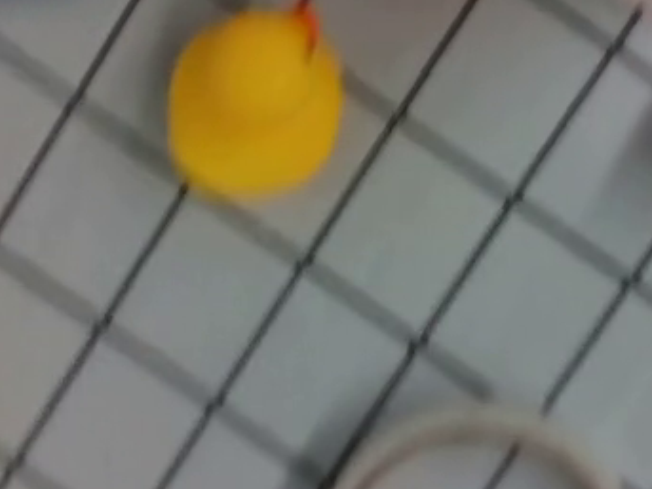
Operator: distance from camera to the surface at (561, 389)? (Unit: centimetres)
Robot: 32.5
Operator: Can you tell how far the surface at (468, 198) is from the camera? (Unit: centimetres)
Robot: 32.8
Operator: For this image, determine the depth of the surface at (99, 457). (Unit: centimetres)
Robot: 34.6
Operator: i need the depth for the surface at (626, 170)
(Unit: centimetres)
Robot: 32.1
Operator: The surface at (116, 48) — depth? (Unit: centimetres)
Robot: 34.2
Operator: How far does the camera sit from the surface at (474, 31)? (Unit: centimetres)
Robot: 32.7
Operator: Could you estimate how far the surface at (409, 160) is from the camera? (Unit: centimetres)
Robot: 33.0
